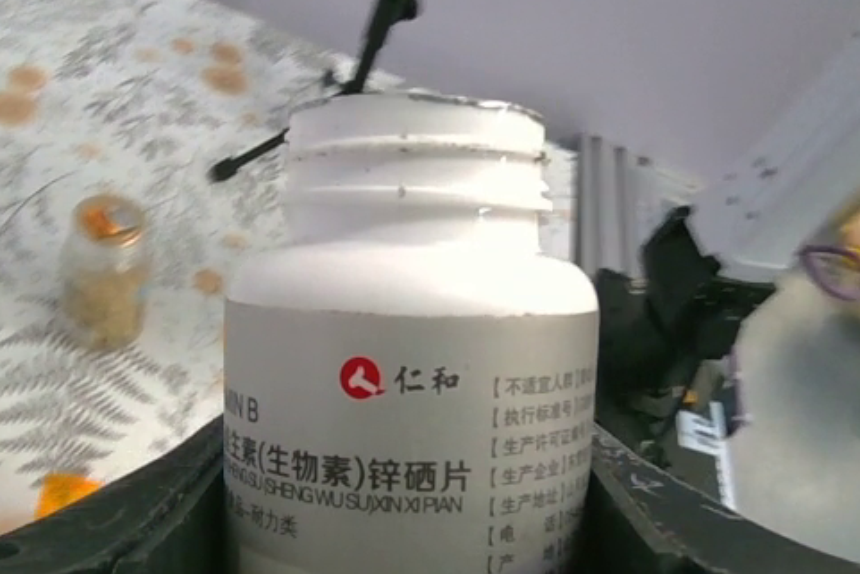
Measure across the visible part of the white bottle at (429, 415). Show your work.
True span ≈ 4.5 cm
Endpoints: (226, 415), (590, 415)
Span in pixels = 590 - 226 = 364 px
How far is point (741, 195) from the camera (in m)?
0.487
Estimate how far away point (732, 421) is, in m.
0.635
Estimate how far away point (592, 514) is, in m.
0.104
